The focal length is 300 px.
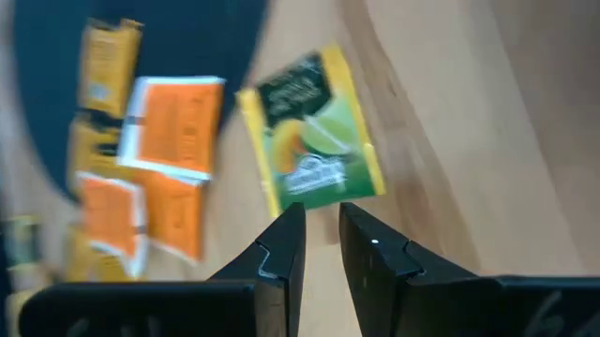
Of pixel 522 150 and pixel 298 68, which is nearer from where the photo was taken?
pixel 522 150

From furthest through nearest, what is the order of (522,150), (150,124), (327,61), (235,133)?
(150,124)
(235,133)
(327,61)
(522,150)

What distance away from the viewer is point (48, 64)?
0.31m

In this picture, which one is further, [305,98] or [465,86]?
[305,98]

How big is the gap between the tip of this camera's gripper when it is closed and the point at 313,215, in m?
0.06

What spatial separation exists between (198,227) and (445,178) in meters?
0.15

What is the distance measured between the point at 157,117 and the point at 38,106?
0.696ft

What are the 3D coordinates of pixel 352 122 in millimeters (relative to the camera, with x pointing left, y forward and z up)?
(-27, 150, 22)

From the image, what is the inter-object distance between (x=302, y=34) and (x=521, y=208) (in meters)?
0.13

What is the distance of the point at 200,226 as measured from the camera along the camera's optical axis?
20.6 cm

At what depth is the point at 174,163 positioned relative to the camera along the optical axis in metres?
0.21

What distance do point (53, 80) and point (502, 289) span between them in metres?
0.40

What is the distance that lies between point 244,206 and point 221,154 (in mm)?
36

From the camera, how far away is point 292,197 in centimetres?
16.6

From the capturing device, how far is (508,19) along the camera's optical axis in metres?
0.12

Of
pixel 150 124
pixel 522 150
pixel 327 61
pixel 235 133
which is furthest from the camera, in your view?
pixel 150 124

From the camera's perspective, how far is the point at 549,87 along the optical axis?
0.11 metres

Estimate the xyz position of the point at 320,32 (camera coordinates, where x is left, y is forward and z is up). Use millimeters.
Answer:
(-12, 159, 70)

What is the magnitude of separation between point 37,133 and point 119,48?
7.02 inches

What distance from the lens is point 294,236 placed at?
0.08 meters

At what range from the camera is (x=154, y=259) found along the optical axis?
0.23 meters

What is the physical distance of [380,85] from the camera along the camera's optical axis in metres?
0.14

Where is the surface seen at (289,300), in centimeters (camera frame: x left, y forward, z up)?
(0.2, 6.3, -2.8)

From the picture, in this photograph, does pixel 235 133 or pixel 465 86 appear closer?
pixel 465 86

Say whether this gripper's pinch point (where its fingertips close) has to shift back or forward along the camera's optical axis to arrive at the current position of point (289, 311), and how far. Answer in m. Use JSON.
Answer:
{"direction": "back", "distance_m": 0.045}

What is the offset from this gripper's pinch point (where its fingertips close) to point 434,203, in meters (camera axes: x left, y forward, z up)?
(-0.050, 0.024, 0.002)

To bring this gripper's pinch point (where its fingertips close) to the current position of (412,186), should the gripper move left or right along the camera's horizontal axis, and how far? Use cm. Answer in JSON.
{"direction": "right", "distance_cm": 4.2}
